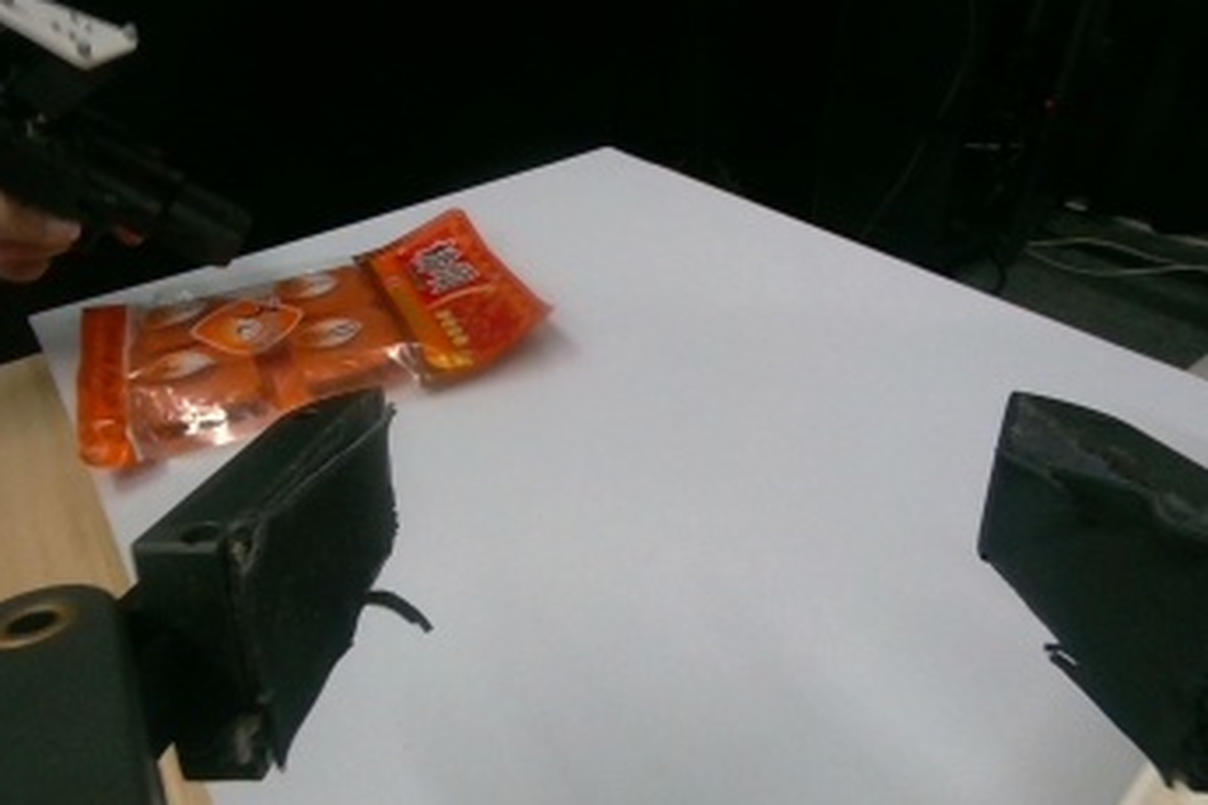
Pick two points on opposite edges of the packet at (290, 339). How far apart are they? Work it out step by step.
True size ~ 25.5 cm
Opposite edges: (77, 396), (516, 279)
Apparent size = sqrt((516 - 77)**2 + (396 - 279)**2) = 454 px
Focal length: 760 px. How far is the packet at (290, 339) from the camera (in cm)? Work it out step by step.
Distance = focal length * true size / apparent size = 760 * 25.5 / 454 = 42.7 cm
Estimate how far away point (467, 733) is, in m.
0.268
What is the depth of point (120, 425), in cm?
38.1
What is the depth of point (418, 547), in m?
0.339
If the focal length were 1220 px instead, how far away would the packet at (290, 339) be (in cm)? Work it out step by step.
Distance = focal length * true size / apparent size = 1220 * 25.5 / 454 = 68.5 cm
